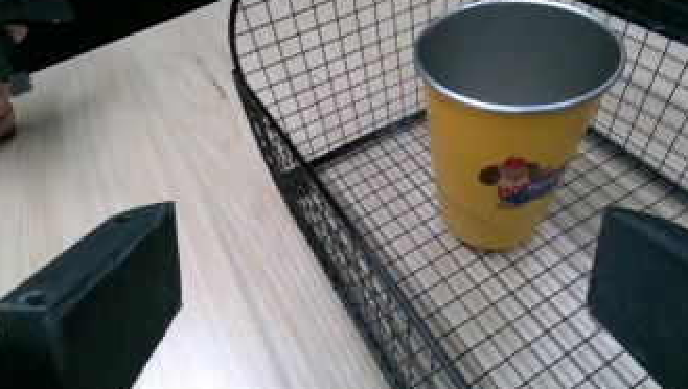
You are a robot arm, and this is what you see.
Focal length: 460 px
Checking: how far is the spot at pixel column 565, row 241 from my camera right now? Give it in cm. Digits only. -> 26.2
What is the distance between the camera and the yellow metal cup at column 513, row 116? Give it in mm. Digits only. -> 172
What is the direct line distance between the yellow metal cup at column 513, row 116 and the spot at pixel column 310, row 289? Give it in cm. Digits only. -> 15.5
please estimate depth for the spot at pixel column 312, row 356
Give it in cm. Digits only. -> 24.4
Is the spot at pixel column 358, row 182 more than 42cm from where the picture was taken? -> no
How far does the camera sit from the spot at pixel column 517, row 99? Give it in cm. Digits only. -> 25.4
